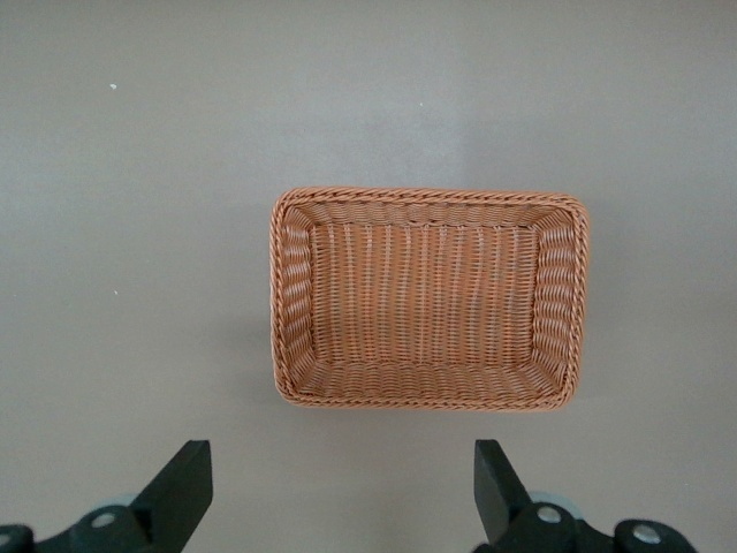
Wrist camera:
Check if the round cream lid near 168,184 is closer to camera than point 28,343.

not visible

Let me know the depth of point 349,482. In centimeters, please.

57.8

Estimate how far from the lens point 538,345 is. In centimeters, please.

54.1

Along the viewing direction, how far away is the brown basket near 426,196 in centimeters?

46.3

